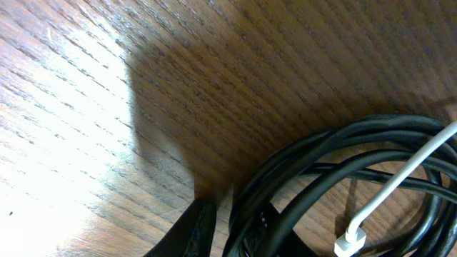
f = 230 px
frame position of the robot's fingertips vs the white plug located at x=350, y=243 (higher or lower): Higher
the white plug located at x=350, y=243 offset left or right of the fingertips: Right by 2 in
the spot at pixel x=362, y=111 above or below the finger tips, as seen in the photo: Above
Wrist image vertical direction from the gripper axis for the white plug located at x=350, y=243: Down
